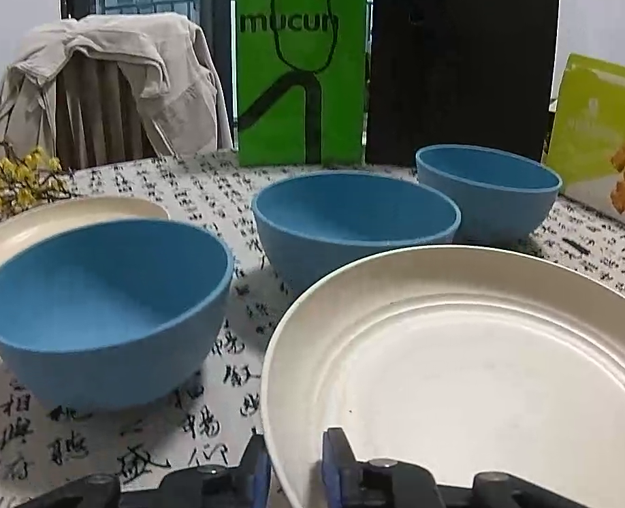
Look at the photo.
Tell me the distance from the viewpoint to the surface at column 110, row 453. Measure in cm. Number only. 24.5
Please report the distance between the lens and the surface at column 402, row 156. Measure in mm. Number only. 735
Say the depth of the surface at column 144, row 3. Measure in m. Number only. 1.931
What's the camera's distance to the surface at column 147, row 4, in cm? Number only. 194.2
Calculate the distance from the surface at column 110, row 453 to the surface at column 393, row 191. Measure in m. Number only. 0.305
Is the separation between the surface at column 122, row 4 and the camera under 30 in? No
